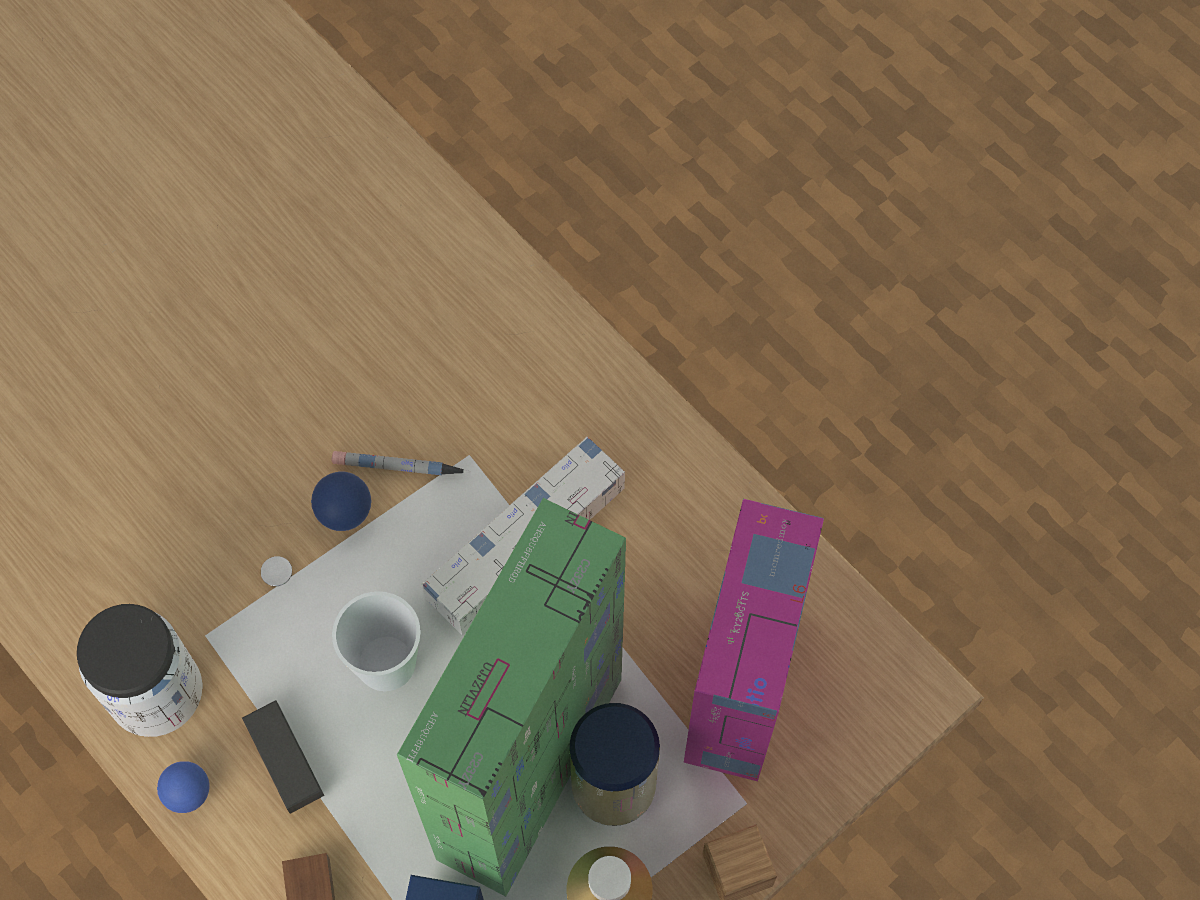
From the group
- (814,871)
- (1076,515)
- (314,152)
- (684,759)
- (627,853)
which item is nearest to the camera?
(627,853)

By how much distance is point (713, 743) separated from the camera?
147.5 cm

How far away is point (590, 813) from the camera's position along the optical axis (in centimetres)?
151.0

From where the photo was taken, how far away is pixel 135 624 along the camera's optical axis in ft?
4.833

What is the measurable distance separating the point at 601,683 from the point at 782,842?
19.7 centimetres

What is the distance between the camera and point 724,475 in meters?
1.648

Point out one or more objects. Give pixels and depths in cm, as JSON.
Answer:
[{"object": "ball", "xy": [183, 787], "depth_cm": 150.3}]

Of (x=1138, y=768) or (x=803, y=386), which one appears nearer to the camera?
(x=1138, y=768)

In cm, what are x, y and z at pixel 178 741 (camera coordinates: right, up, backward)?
(-33.4, -23.1, -155.7)

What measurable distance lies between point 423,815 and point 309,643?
0.869ft

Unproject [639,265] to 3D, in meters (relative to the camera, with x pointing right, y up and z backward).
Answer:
(0.049, 0.228, -2.425)

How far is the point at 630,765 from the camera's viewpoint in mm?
1424

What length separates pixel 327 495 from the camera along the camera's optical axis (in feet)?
5.211

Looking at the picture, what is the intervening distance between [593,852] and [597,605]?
8.88 inches

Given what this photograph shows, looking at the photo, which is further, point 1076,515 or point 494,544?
point 1076,515

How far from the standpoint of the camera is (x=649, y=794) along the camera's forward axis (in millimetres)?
1488

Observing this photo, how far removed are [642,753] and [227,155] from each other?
701 mm

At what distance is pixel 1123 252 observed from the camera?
2432 millimetres
